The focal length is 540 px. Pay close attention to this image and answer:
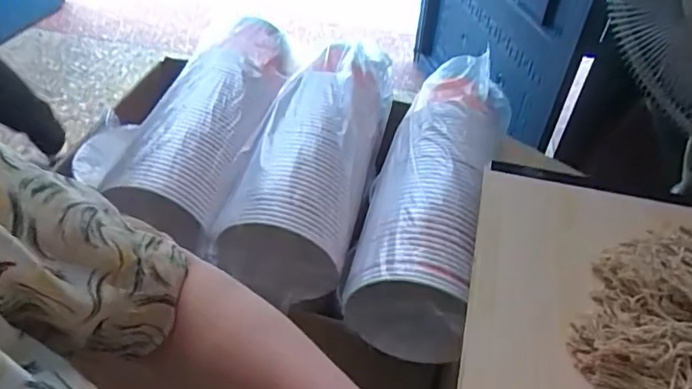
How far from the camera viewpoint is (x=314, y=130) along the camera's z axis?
75.1cm

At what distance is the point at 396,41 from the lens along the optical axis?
7.475 feet

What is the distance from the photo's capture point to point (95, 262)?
282 millimetres

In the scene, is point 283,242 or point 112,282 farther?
point 283,242

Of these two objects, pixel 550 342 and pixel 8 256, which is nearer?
pixel 8 256

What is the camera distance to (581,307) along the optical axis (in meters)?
0.52

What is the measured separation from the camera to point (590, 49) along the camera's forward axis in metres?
1.23

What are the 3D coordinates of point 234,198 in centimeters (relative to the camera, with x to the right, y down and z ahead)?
(-13.6, 0.5, 65.7)

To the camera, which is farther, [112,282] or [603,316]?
[603,316]

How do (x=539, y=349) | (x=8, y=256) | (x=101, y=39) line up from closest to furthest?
1. (x=8, y=256)
2. (x=539, y=349)
3. (x=101, y=39)

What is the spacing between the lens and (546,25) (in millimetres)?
1300

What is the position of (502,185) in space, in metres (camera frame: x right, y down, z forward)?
(0.190, -0.011, 0.653)

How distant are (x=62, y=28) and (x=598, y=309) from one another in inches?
91.28

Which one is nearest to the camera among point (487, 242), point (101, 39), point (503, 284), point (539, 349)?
point (539, 349)

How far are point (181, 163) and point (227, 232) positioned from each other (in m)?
0.13

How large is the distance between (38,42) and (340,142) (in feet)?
6.49

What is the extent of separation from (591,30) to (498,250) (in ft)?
2.62

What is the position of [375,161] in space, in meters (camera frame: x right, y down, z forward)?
(0.054, -0.059, 0.973)

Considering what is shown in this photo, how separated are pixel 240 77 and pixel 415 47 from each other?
1.54m

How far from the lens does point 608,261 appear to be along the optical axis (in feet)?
1.80

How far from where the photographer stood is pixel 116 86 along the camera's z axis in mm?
1903

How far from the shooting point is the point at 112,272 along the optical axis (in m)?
0.29

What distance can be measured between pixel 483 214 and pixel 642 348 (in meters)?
0.23
